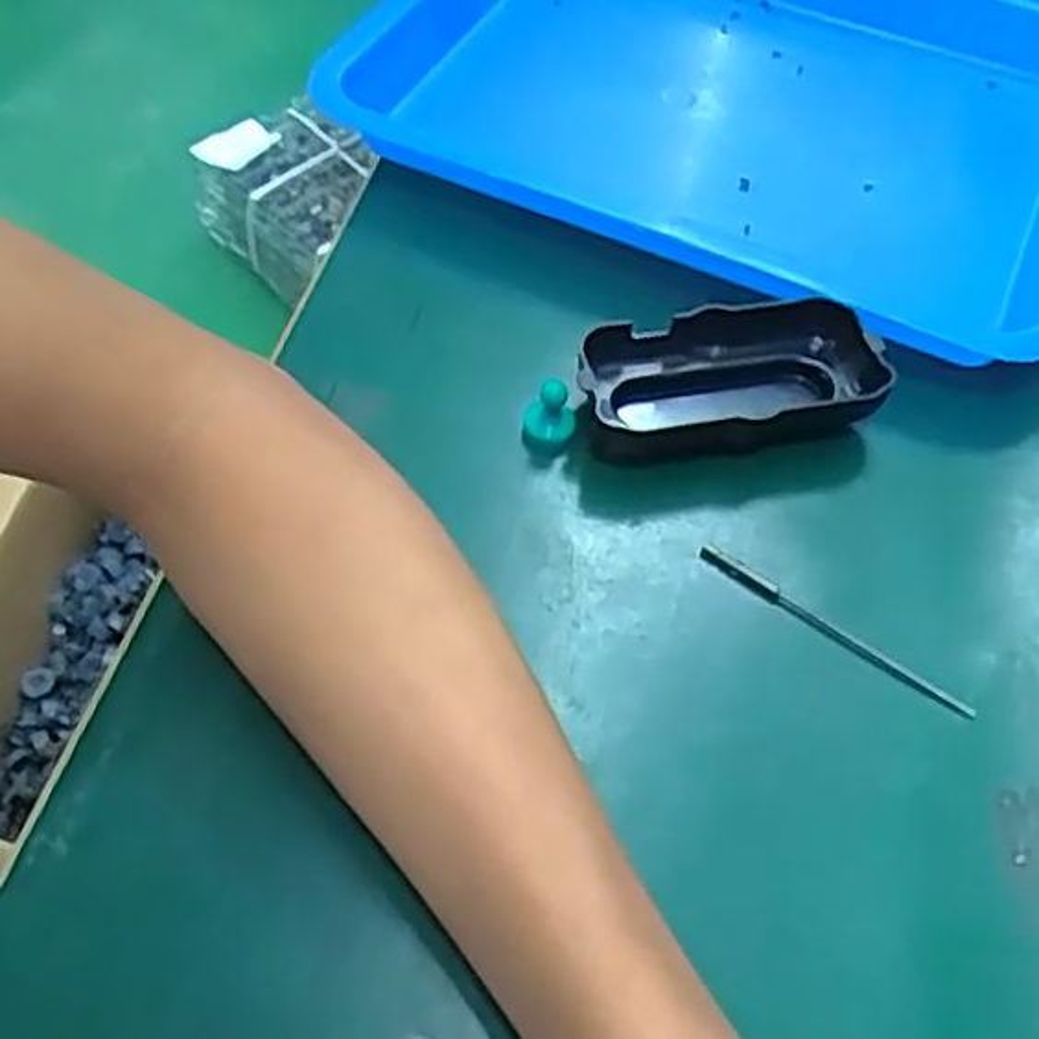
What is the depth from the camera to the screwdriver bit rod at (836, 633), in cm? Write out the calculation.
Edge pixels: (700, 548), (972, 719)
True span parallel to the image plane ≈ 10.6 cm
Span in the image = √((972 - 700)² + (719 - 548)²) = 321 px
Focal length ≈ 1080 px
Depth = focal length · true span / span in the image = 1080 · 10.6 / 321 = 35.7 cm
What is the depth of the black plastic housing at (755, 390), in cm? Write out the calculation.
Edge pixels: (583, 394), (887, 360)
True span parallel to the image plane ≈ 11.2 cm
Span in the image = √((887 - 583)² + (394 - 360)²) = 306 px
Depth = focal length · true span / span in the image = 1080 · 11.2 / 306 = 39.5 cm
